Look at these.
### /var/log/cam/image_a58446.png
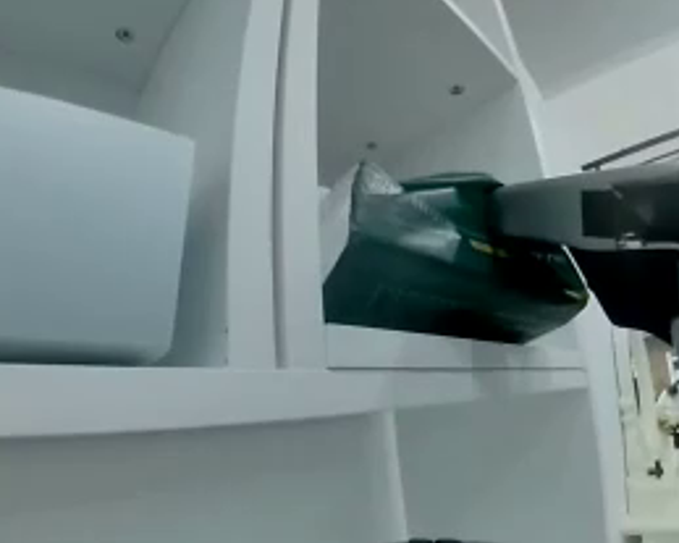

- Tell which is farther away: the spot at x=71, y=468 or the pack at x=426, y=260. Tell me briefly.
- The spot at x=71, y=468.
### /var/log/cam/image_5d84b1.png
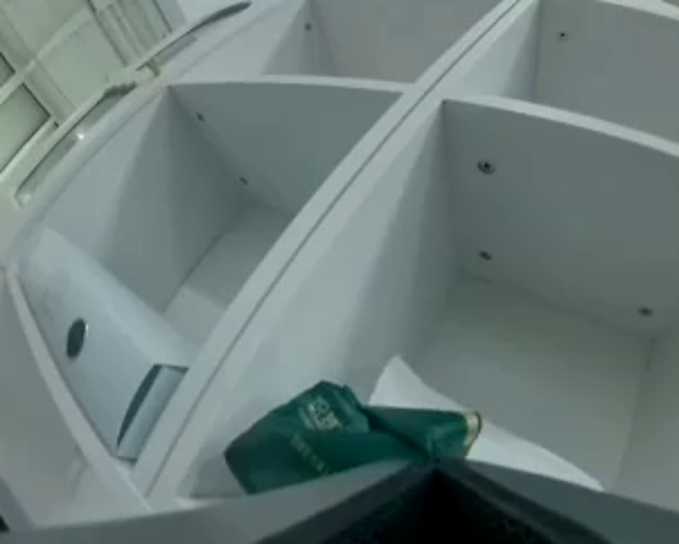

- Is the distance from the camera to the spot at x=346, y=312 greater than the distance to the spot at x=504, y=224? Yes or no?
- no
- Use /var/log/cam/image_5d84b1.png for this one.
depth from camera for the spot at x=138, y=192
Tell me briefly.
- Roughly 19.1 inches from the viewpoint.
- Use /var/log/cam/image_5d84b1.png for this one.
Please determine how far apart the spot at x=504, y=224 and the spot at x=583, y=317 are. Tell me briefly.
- It's about 6.3 inches.
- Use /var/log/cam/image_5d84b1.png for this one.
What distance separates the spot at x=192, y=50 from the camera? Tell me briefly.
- About 19.2 inches.
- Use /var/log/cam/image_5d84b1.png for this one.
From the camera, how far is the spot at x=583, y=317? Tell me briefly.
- 12.7 inches from the camera.
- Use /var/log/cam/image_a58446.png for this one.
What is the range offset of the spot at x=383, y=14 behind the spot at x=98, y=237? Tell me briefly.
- Around 9.2 inches, I think.
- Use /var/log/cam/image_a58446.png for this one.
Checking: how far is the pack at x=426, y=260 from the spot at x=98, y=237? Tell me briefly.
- Around 4.5 inches, point to point.
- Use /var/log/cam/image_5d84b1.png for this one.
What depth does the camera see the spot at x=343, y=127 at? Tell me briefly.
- 12.8 inches from the camera.
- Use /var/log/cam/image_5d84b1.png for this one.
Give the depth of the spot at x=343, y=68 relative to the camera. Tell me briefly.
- Looks like 25.8 inches.
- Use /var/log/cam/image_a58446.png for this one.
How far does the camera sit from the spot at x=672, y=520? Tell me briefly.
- It's 32.1 inches away.
